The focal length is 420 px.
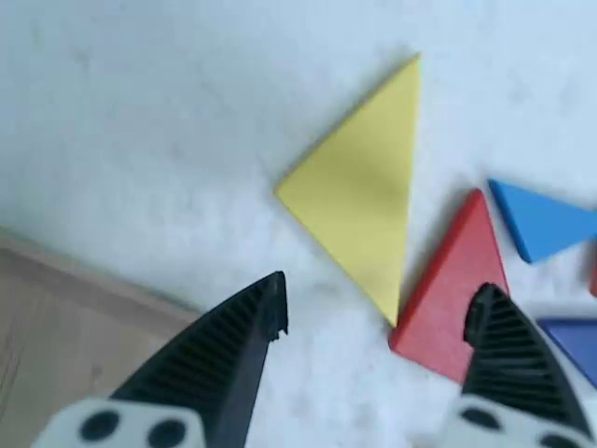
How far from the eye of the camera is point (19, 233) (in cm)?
18.2

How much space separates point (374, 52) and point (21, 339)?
193 mm

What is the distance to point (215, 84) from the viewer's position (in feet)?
0.551

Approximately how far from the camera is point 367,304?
0.620 feet

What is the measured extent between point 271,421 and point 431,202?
0.421ft

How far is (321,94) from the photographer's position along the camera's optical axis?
6.62 inches

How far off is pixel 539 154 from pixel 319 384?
13.8 centimetres

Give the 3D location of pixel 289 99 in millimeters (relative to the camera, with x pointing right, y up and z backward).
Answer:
(-1, 47, -169)

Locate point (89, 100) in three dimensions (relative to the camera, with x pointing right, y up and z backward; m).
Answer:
(-0.081, 0.047, -0.170)

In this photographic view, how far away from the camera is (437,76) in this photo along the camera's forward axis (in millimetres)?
165

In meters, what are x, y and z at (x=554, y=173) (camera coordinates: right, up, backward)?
(0.107, 0.018, -0.173)

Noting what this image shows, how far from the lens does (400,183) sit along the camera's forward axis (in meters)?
0.175

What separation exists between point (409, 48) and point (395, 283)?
9.6 cm

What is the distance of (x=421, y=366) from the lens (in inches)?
7.74

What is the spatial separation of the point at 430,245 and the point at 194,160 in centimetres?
10.6

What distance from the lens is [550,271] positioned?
0.607ft

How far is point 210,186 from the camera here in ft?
0.582

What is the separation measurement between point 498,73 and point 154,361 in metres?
0.157
